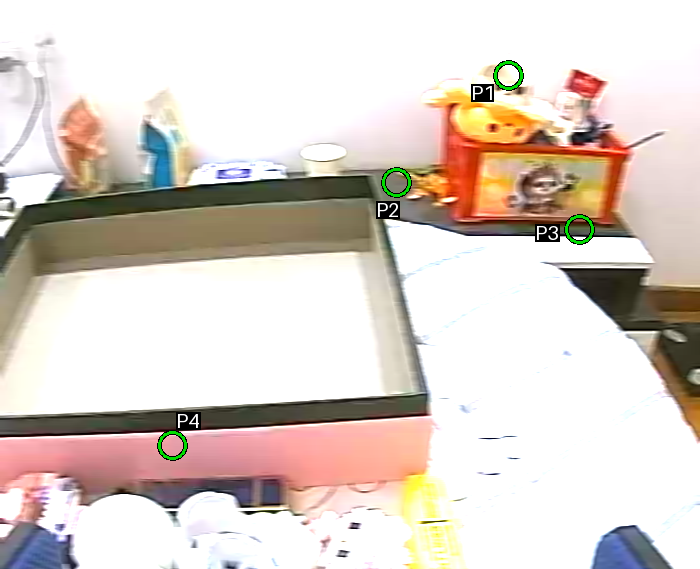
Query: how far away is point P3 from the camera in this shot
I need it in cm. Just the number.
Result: 115.5
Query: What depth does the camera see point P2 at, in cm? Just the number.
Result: 130.3
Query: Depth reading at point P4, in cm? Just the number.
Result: 29.2
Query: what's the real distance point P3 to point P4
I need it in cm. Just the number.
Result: 102.8
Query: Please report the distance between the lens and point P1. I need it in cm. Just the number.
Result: 102.6
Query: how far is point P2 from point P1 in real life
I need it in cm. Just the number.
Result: 36.1
